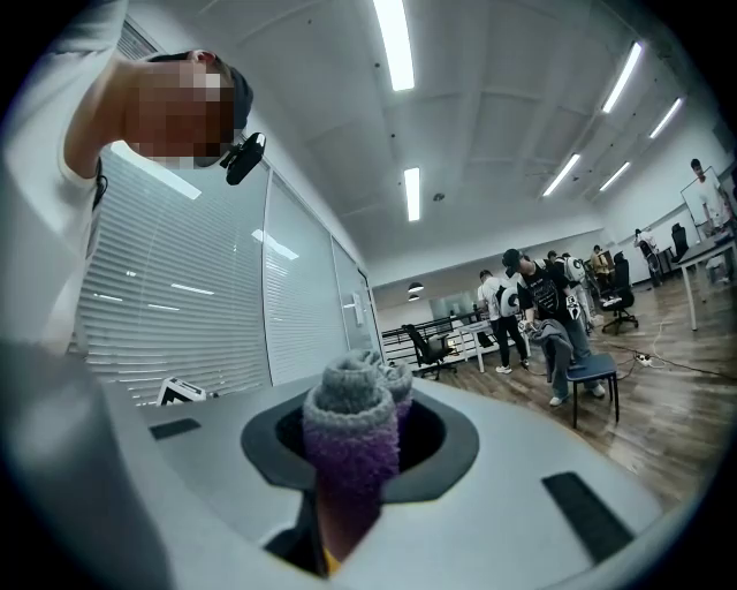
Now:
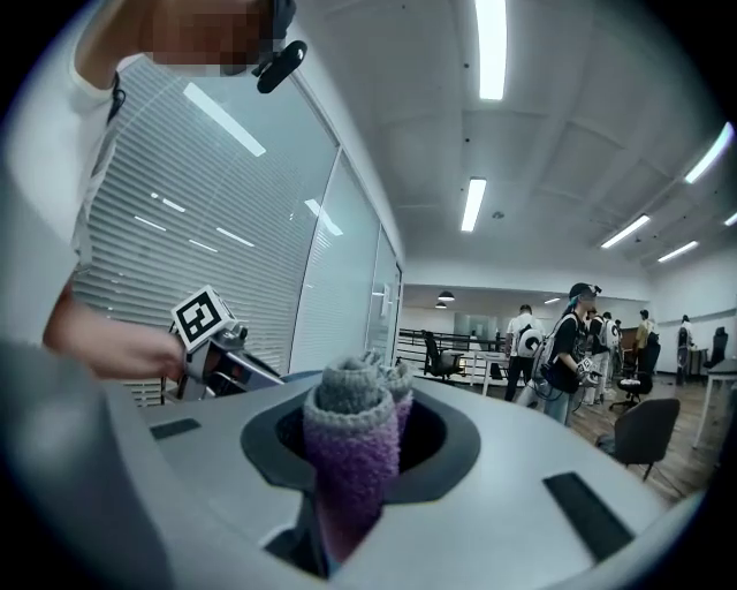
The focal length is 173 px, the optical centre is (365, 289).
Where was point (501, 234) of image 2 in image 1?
[447, 214]
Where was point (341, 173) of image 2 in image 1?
[278, 195]
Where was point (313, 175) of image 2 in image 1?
[248, 204]
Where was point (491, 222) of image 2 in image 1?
[434, 206]
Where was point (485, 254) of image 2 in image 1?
[438, 236]
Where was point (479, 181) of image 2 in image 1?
[412, 170]
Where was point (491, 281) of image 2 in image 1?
[451, 260]
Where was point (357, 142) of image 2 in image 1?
[287, 162]
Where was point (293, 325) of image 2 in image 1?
[267, 361]
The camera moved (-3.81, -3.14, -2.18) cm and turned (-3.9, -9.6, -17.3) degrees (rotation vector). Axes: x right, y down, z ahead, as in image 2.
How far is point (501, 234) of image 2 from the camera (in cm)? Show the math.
Match in image 1: (447, 214)
Lens distortion: too large to triangulate
Estimated depth ≈ 345.4 cm
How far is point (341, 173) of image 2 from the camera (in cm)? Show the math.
Match in image 1: (278, 195)
Lens distortion: too large to triangulate
Estimated depth ≈ 117.6 cm
